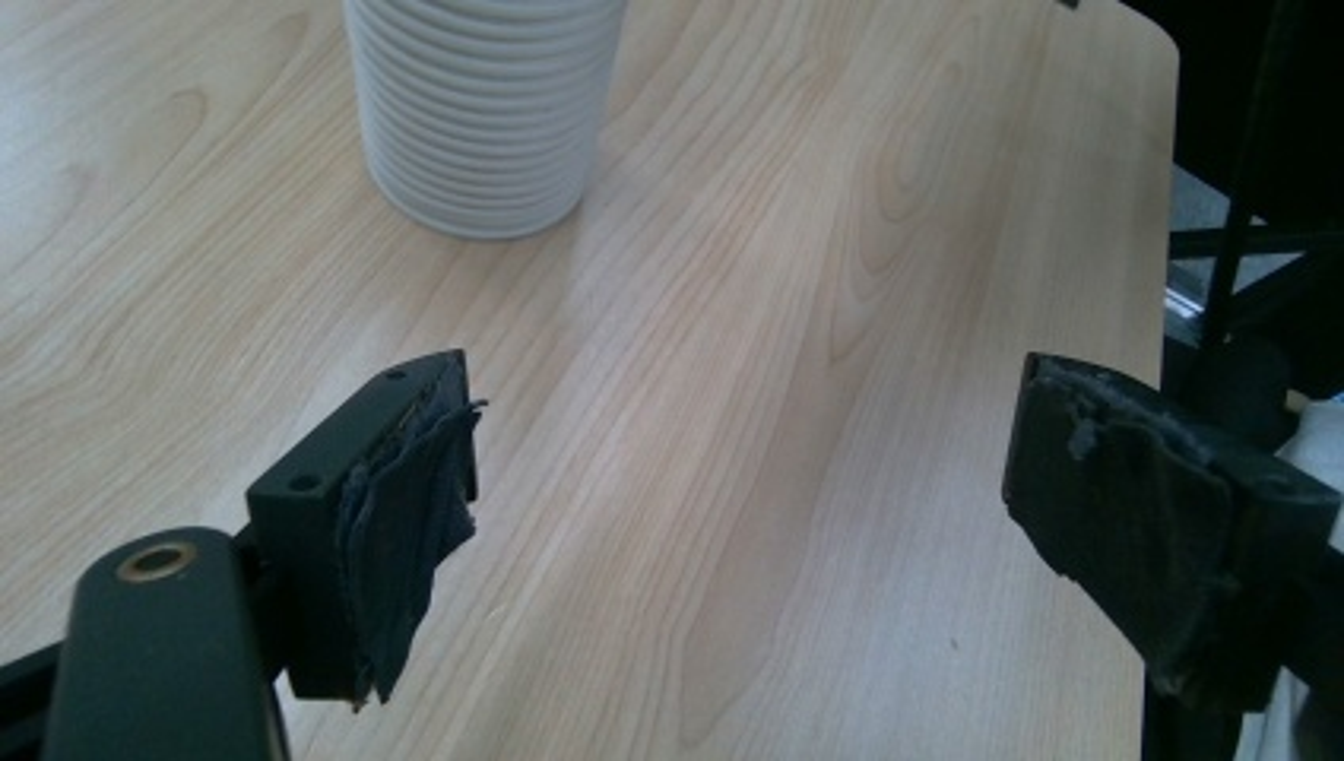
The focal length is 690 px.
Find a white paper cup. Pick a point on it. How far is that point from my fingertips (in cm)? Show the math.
Where the fingertips would meet: pixel (733, 393), depth ≈ 11.2 cm
White paper cup: pixel (483, 71), depth ≈ 16.6 cm
Forward = object depth - fingertip depth = 16.6 - 11.2 = 5.4 cm
Right of the fingertips ≈ -5.6 cm
Down from the fingertips ≈ -7.7 cm
Distance = sqrt(forward^2 + right^2 + down^2) = sqrt(5.4^2 + (-5.6)^2 + (-7.7)^2) = 10.9 cm
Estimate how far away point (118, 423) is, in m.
0.168
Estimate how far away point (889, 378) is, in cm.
23.6
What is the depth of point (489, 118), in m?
0.178
